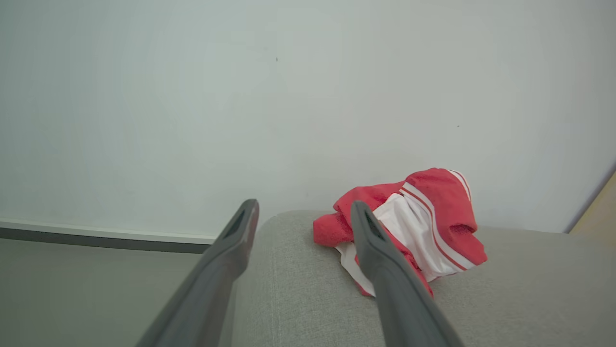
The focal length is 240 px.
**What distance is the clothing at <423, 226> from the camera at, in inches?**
10.9 inches

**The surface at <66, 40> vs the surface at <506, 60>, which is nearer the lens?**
The surface at <66, 40>

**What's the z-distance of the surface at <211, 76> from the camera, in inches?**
20.9 inches

